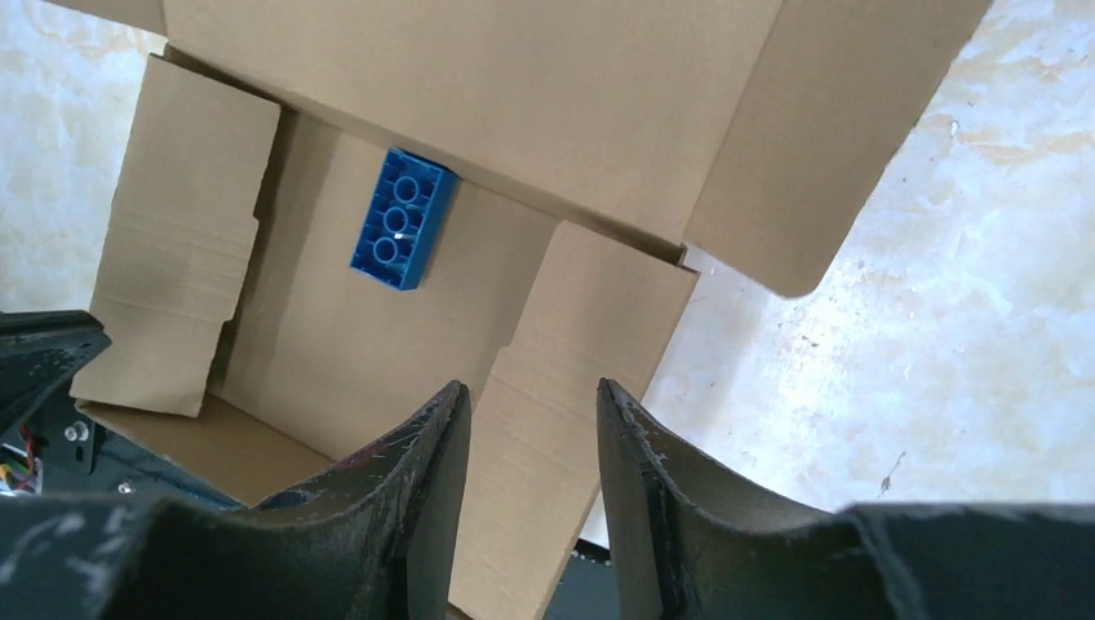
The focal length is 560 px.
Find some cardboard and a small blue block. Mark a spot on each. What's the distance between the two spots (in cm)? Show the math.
Cardboard: at (180, 231), depth: about 27.9 cm
Small blue block: at (416, 184), depth: about 27.2 cm
Difference in the image plane: about 12.4 cm
Depth difference = 27.9 - 27.2 = 0.7 cm
Total distance = sqrt(difference in the image plane^2 + depth difference^2) = sqrt(12.4^2 + 0.7^2) = 12.4 cm
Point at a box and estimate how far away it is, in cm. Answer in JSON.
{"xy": [648, 128], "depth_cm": 19.1}
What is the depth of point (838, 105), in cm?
15.3
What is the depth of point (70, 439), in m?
0.38
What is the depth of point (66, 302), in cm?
37.3
